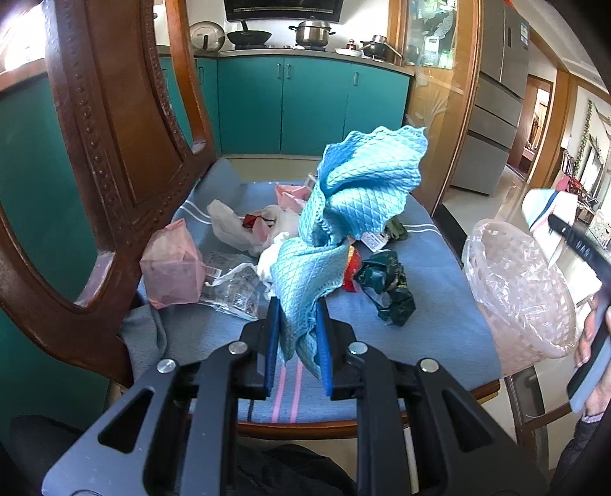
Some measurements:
Looking at this photo, what's the depth of the point at 224,82?
=> About 1.169 metres.
Find which of the point at 390,243 and the point at 462,379 lies farther from the camera.
=> The point at 390,243.
How far apart are the point at 160,338 and the point at 432,276 in real space, point to point?
=> About 0.321 metres.
